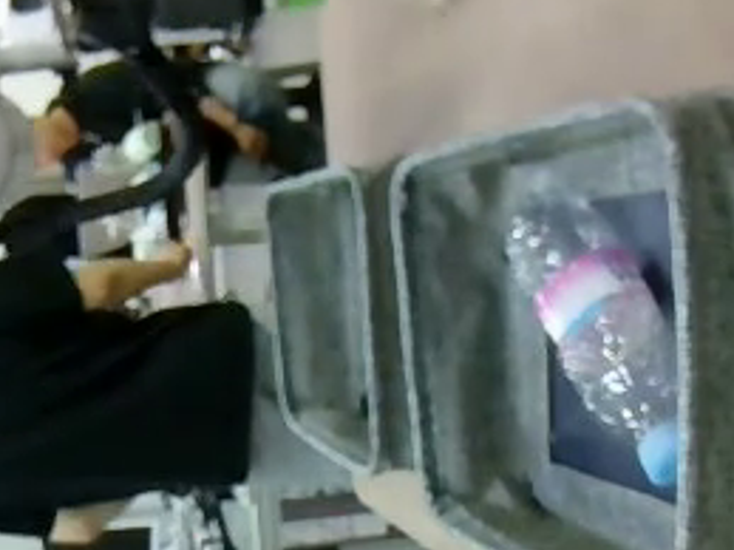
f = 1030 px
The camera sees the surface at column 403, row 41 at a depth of 83.5 cm.
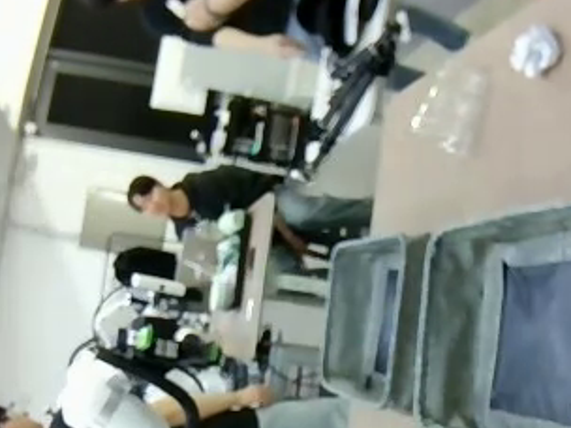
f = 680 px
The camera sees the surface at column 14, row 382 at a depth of 556.5 cm.
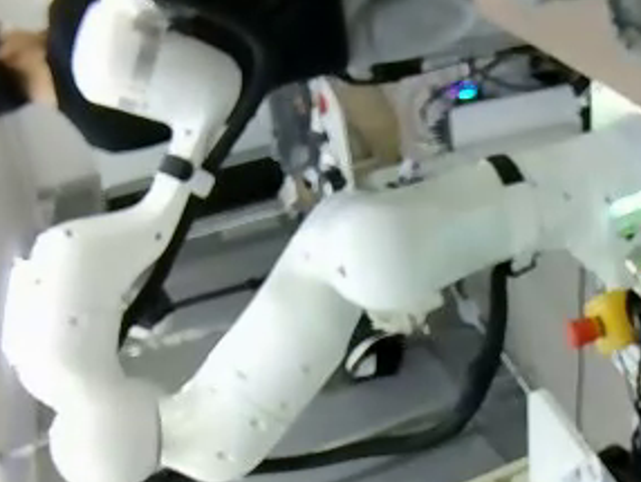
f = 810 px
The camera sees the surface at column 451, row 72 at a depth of 255.7 cm.
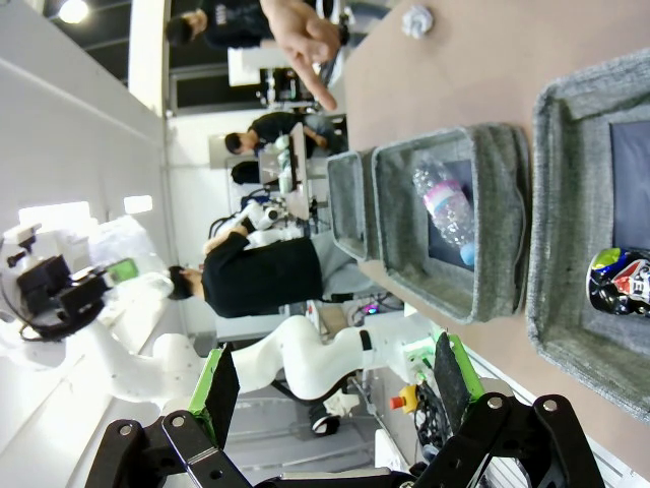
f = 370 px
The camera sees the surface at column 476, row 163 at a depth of 34.3 cm.
